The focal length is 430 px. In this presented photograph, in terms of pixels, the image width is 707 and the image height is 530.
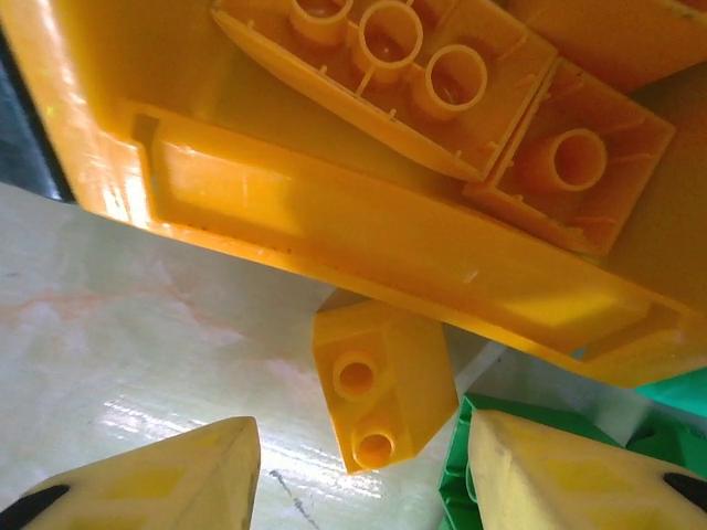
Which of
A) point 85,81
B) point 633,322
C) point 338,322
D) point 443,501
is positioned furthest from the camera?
point 443,501

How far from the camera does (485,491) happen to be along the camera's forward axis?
83mm

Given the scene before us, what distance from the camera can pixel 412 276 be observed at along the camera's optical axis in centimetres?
8.2

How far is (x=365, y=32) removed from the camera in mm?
88

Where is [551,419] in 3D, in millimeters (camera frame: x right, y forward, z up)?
(56, 122, -44)

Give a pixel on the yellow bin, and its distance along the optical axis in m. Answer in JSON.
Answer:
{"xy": [333, 221], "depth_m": 0.074}

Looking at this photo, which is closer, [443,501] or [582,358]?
[582,358]

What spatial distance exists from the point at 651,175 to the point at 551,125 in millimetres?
24

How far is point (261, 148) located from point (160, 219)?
2.4cm

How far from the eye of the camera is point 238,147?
6.7cm

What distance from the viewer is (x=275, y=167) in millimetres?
68

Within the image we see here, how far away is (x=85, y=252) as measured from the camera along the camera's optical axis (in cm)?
11.2

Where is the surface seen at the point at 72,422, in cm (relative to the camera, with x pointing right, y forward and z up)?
(-7.8, 11.7, -4.3)

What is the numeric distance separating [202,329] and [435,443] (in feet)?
0.245

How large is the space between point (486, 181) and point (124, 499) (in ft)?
0.284

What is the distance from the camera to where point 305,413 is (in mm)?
122

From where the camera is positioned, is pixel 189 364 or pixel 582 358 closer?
pixel 582 358

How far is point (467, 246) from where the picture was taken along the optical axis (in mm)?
74

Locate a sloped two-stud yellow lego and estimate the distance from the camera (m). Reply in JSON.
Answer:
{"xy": [383, 399], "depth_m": 0.091}
